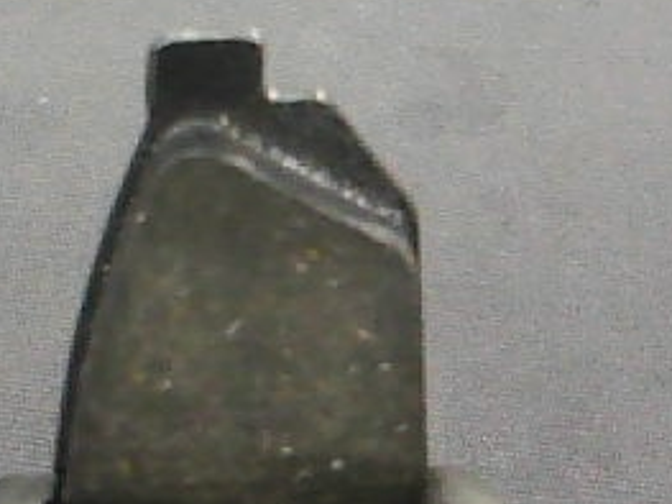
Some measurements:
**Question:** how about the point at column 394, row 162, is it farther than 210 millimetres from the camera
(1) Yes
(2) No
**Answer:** 1

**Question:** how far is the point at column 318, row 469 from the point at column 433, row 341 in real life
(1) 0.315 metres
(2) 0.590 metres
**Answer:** 1

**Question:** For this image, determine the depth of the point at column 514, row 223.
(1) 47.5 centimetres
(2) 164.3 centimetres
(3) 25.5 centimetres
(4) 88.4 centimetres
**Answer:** 1

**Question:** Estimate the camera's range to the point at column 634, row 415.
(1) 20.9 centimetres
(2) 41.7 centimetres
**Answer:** 2

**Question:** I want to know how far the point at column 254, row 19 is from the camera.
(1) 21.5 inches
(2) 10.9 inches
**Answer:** 1

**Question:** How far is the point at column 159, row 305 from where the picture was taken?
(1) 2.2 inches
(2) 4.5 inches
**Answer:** 2

